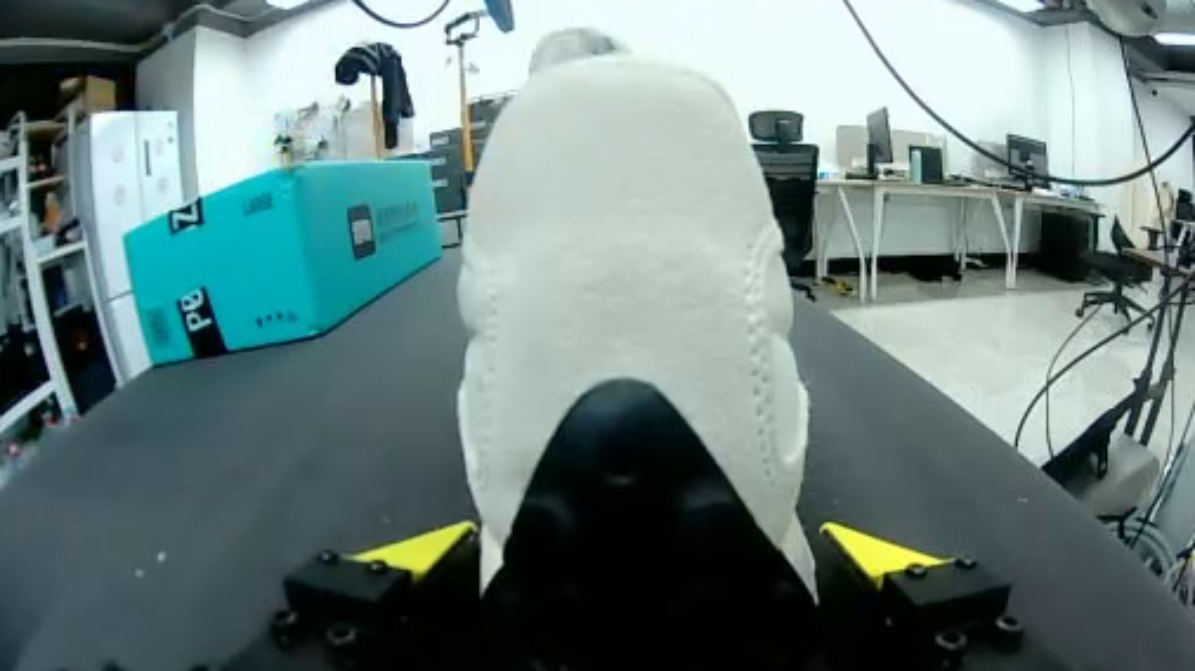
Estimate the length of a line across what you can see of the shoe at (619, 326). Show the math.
Real size ~ 5.0 cm
Edges: (467, 332), (791, 320)
Apparent size = sqrt((791 - 467)**2 + (332 - 320)**2) = 324 px
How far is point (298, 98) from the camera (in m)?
2.598
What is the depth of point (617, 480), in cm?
6.2
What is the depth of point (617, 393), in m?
0.062
